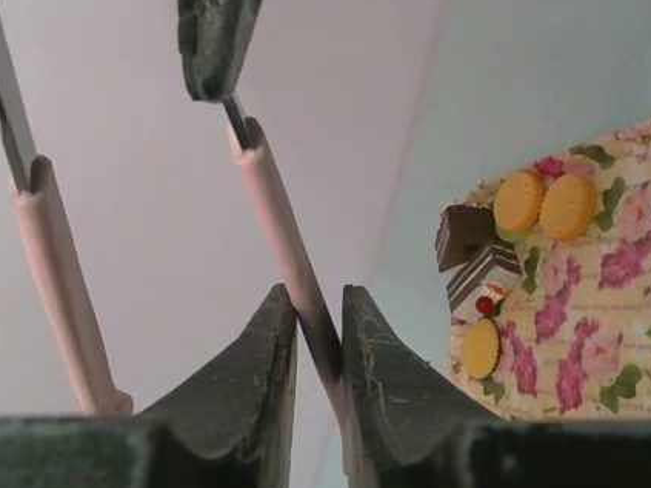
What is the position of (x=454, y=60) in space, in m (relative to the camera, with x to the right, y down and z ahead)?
(0.137, -0.195, 0.694)

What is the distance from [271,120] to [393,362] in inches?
25.31

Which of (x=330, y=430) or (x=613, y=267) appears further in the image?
(x=330, y=430)

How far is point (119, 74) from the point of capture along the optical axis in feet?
2.173

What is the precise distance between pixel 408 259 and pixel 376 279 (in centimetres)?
8.2

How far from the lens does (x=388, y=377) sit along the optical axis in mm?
89

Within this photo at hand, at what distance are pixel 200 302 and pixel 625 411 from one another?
471 millimetres

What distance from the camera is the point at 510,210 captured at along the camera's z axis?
0.506 meters

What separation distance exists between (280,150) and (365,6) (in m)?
0.183

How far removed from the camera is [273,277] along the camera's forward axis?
75.6 centimetres

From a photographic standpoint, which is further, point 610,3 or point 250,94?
point 250,94

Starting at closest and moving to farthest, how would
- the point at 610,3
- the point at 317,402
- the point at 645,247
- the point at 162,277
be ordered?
1. the point at 645,247
2. the point at 610,3
3. the point at 162,277
4. the point at 317,402

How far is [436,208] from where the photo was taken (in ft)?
2.203

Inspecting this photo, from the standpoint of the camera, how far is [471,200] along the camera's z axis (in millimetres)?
586

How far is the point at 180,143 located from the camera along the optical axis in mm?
694

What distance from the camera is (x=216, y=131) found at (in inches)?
27.62

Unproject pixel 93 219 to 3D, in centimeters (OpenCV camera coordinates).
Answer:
(-24.1, -2.6, 68.7)

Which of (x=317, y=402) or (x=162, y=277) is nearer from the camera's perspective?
(x=162, y=277)

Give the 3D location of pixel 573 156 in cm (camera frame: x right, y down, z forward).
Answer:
(17.6, -6.3, 46.5)

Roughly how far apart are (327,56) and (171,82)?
0.557ft

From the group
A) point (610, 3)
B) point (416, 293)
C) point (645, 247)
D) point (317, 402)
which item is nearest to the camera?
point (645, 247)

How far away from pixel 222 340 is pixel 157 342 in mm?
71

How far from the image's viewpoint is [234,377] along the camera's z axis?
9.0cm
